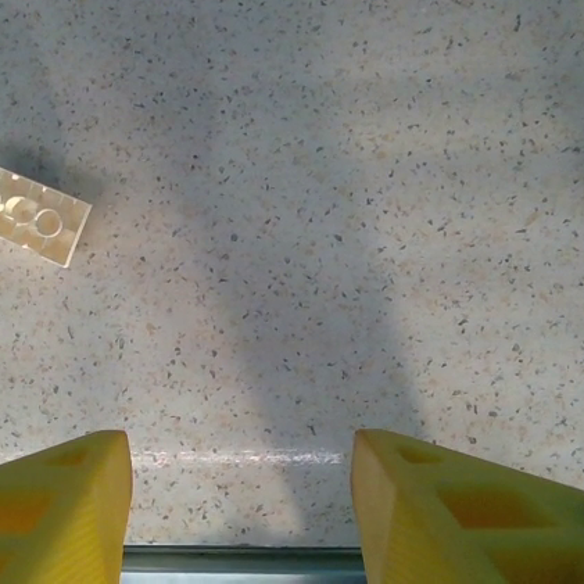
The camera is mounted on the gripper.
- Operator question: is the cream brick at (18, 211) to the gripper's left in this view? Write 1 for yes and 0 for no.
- 1
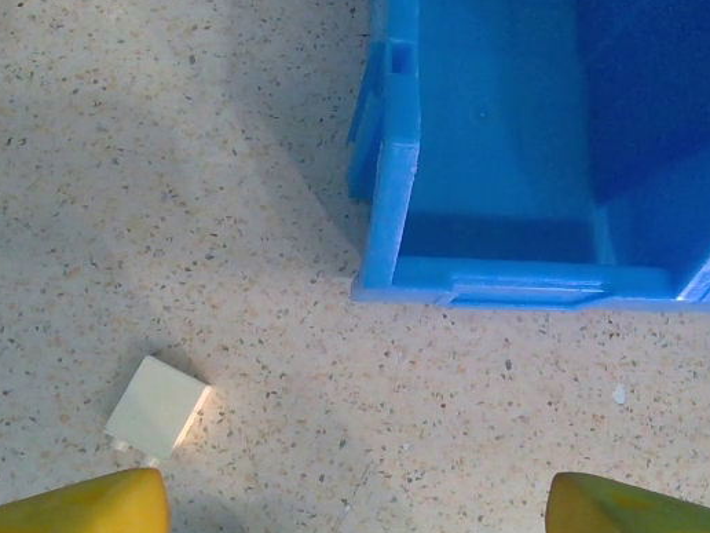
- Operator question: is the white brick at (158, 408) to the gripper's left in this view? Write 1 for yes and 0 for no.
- 1
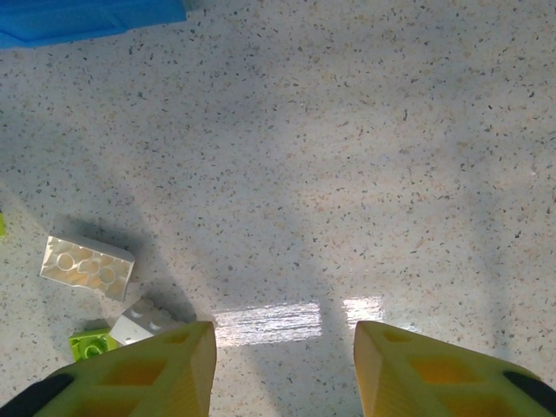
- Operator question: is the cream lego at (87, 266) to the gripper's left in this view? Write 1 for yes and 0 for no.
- 1
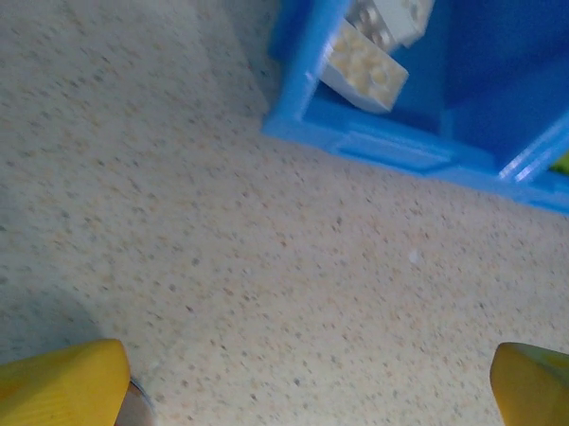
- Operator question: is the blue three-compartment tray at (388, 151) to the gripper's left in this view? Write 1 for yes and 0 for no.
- 0
